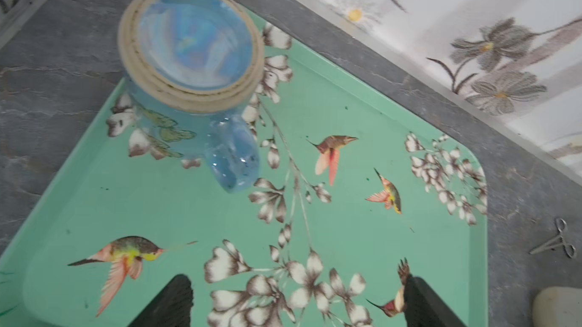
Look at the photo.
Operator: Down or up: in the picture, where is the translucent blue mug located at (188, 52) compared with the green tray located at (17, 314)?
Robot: up
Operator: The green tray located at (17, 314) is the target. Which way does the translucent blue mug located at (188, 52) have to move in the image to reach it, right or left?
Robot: left
